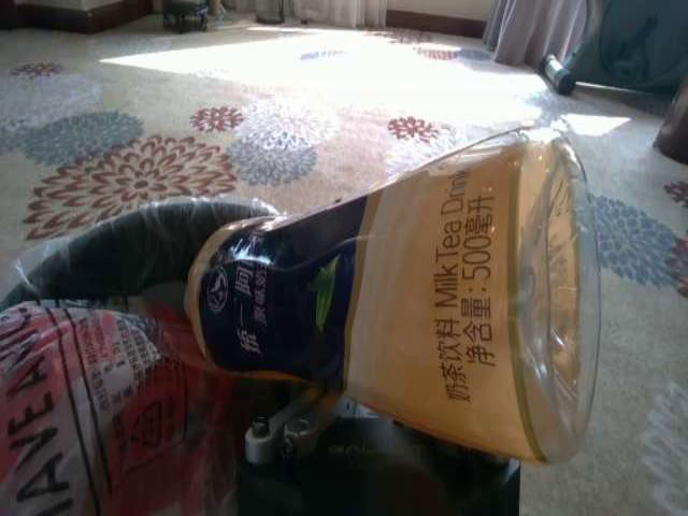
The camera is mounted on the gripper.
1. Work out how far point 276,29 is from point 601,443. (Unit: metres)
2.57
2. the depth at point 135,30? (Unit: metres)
2.27
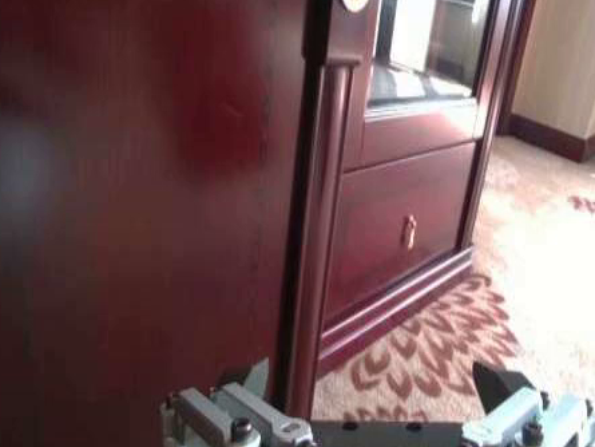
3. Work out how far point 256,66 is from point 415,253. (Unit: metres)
0.64
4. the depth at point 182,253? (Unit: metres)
0.36
